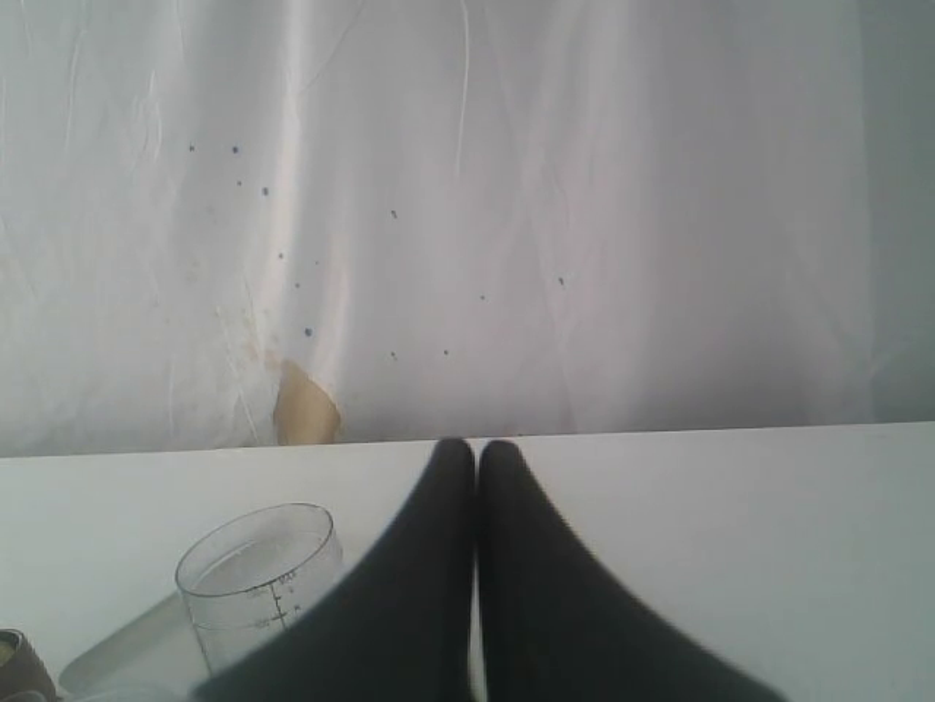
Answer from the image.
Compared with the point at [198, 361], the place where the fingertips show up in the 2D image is lower.
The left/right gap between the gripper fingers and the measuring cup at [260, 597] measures 12cm left.
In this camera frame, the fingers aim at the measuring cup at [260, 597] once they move down.
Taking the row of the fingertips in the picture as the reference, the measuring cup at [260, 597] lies below it.
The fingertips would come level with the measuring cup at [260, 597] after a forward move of 23cm.
